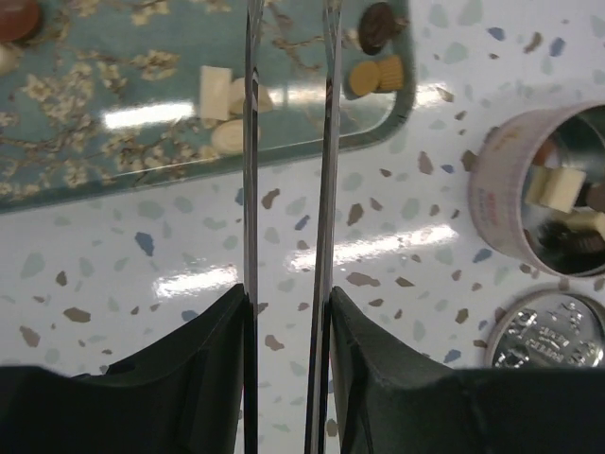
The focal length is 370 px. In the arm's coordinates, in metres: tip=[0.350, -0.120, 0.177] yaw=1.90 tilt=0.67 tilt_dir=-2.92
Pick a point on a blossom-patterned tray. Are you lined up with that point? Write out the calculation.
Blossom-patterned tray: at (99, 98)
Spot straight below the gripper: (278, 224)
Offset right in the image ≈ -0.131 m
Offset up in the image ≈ 0.098 m
Image right, in the arm's axes = (cos(yaw), sin(yaw)) = (cos(1.90), sin(1.90)) = (-0.323, 0.946)
Image up, in the arm's axes = (-sin(yaw), cos(yaw)) = (-0.946, -0.323)
Move = offset right × image right + offset up × image up = -0.131 × (-0.323, 0.946) + 0.098 × (-0.946, -0.323) = (-0.050, -0.156) m
Target = tip + move = (0.350, -0.120) + (-0.050, -0.156) = (0.300, -0.276) m
Distance to move = √((-0.050)² + (-0.156)²) = 0.164 m
Lined up (within 0.02 m)? 0.164 ≥ 0.02, so no
